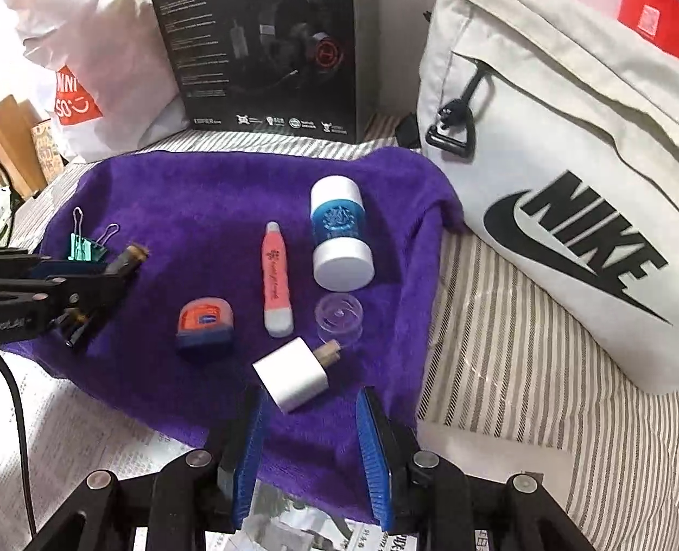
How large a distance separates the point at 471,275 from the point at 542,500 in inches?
7.28

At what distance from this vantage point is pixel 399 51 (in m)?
0.301

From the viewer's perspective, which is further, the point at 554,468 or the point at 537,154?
the point at 537,154

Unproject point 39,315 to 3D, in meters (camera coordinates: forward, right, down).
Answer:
(0.099, -0.128, 0.013)

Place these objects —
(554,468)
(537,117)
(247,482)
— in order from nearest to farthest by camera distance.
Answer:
1. (247,482)
2. (554,468)
3. (537,117)

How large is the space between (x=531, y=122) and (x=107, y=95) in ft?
1.277

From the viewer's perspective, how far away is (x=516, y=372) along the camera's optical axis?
18.2cm

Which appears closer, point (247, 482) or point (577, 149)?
point (247, 482)

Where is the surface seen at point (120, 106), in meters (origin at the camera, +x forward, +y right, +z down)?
(0.283, -0.240, -0.201)

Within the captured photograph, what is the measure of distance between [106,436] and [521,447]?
0.830 ft

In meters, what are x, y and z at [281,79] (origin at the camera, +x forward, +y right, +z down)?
(0.284, -0.052, -0.193)

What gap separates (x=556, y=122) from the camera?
148 millimetres

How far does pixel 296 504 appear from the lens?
0.140 m

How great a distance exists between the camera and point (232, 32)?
0.246m

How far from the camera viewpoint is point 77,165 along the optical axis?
14.30 inches

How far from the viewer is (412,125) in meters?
0.315

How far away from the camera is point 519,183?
0.587ft

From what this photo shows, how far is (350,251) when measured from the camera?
18.8cm

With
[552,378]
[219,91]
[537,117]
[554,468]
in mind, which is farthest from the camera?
[219,91]

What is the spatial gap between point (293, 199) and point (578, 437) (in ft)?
0.878

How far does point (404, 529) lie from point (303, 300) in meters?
0.159

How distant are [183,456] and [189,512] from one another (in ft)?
0.068

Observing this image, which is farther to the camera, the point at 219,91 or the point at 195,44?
the point at 219,91
